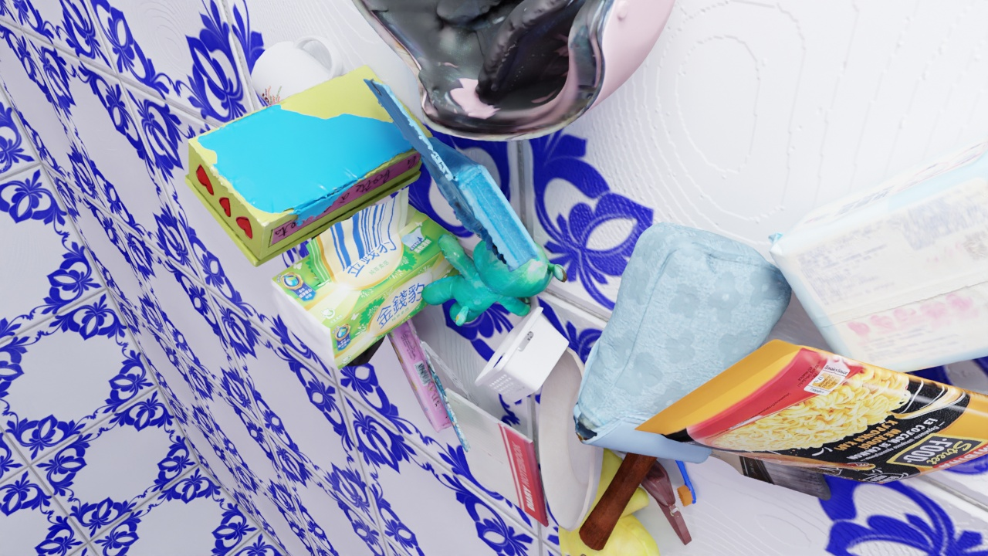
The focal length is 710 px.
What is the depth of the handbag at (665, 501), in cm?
76.8
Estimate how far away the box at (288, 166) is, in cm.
72.2
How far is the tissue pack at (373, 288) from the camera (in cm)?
77.6
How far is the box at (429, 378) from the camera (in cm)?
95.3
